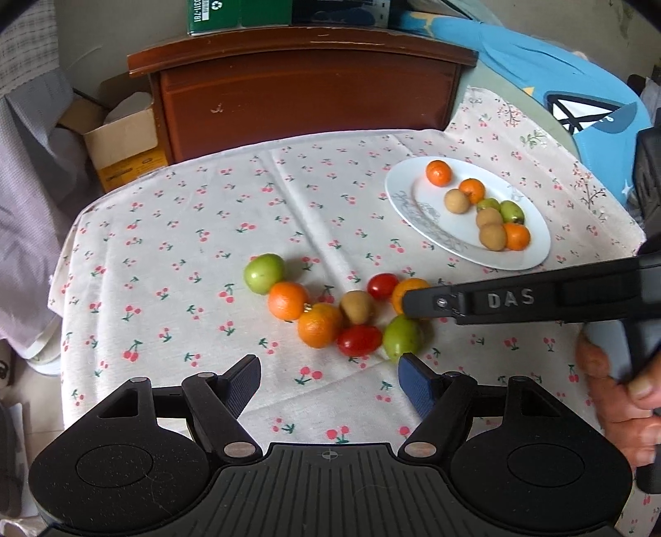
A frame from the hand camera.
### For a close-range photo scan at the same distance, which of the brown wooden headboard seen at column 235, row 88 or the green tomato seen at column 265, row 271 would take more shots to cover completely?
the brown wooden headboard

### To tow the cardboard box seen at column 124, row 150 toward the nearer side edge of the picture, do you pull it left?
yes

